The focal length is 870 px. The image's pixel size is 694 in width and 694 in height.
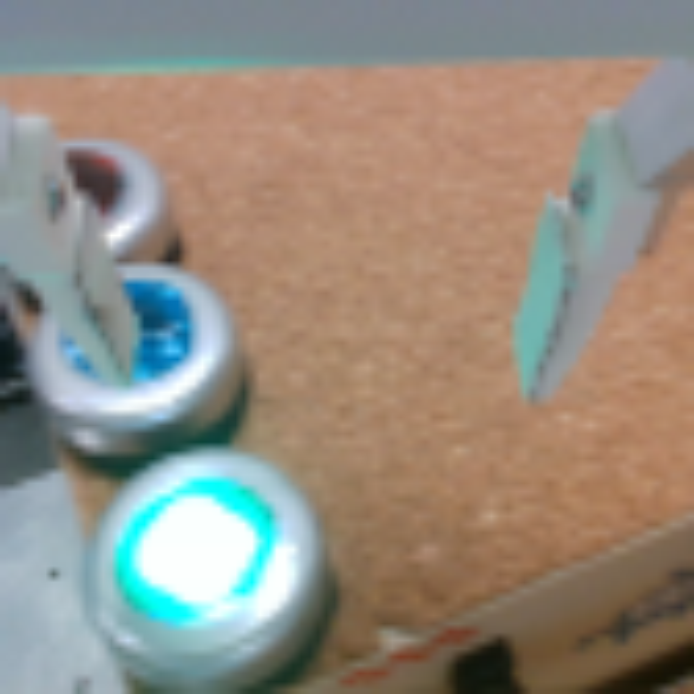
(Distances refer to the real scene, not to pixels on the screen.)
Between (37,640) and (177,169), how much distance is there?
1.566ft

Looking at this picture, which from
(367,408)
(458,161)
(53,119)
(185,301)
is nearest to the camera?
(185,301)

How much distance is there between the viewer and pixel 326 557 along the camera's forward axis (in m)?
0.255

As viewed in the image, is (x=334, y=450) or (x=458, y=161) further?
(x=458, y=161)

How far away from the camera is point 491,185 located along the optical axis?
0.378 m

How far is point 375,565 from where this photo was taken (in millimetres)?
278

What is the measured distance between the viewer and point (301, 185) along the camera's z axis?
0.383 metres

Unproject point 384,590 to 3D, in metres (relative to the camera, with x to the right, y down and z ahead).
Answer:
(0.009, 0.076, 0.273)

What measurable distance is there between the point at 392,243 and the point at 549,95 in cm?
12.0

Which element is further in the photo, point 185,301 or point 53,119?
point 53,119

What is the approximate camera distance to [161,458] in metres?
0.289

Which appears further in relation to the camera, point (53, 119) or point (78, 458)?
point (53, 119)

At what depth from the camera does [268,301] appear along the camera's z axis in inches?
13.55

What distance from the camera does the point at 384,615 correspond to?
0.268 metres

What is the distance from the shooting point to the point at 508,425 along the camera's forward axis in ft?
1.008

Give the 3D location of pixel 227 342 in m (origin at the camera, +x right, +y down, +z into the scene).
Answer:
(-0.042, -0.002, 0.289)

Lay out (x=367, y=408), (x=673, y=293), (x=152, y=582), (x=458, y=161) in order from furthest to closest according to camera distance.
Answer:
1. (x=458, y=161)
2. (x=673, y=293)
3. (x=367, y=408)
4. (x=152, y=582)

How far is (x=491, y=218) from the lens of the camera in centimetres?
36.7

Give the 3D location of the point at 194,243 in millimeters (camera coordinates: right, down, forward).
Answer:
(-67, -44, 364)

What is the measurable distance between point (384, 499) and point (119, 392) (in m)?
0.093

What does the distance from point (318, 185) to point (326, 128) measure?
3.9 centimetres

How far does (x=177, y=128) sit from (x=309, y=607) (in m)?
0.251

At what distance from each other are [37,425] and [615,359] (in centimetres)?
155.6
